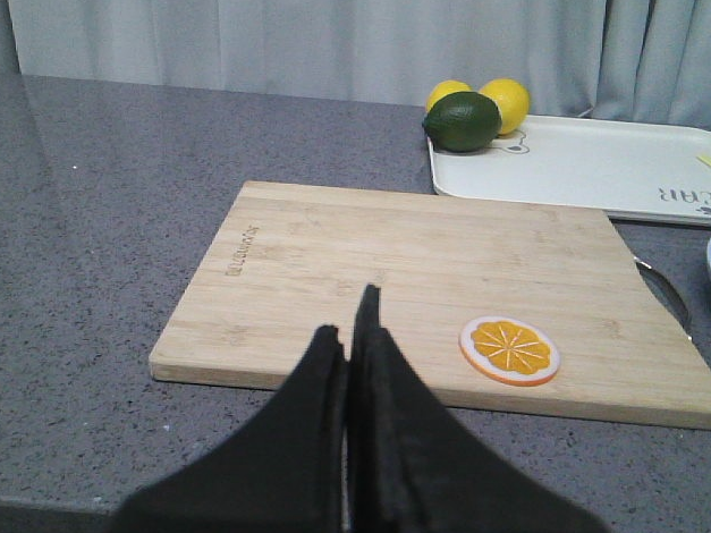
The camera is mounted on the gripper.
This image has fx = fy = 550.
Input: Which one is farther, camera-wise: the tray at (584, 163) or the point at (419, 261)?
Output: the tray at (584, 163)
